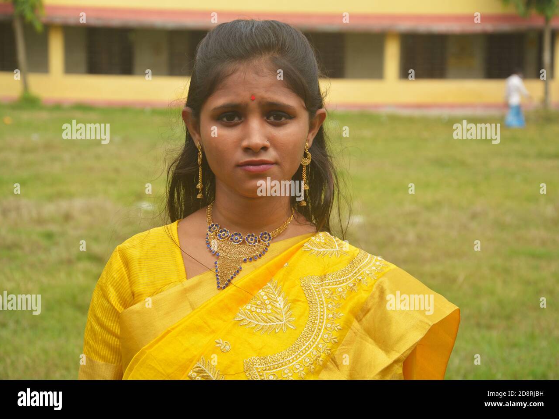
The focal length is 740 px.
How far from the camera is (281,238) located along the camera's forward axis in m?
2.43

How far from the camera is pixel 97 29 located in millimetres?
22102

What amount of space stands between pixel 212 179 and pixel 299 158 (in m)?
0.43

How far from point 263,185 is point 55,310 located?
3592 millimetres

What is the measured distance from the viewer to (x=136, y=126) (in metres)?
15.5

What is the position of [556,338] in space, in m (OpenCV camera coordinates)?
(1.87, 0.87, 4.99)

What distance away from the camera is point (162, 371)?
7.18ft

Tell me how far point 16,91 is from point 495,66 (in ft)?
46.2

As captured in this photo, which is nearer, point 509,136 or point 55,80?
point 509,136

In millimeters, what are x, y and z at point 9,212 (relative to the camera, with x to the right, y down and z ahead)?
(-2893, 31, 7903)

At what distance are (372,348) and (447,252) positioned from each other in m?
4.92

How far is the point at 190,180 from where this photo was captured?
2688 mm

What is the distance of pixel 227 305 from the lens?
7.38ft

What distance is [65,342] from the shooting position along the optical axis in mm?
4815

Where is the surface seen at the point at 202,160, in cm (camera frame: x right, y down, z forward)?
(-27, -17, 256)

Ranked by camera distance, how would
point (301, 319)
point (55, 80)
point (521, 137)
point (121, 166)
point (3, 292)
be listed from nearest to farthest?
point (301, 319)
point (3, 292)
point (121, 166)
point (521, 137)
point (55, 80)

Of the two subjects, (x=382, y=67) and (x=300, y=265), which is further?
(x=382, y=67)

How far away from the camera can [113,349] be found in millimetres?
2376

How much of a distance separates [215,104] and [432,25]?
763 inches

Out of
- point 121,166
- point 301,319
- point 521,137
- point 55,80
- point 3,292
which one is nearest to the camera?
point 301,319

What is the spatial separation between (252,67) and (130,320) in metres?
0.86

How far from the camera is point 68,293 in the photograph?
5.67m

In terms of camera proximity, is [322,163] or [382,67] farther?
[382,67]
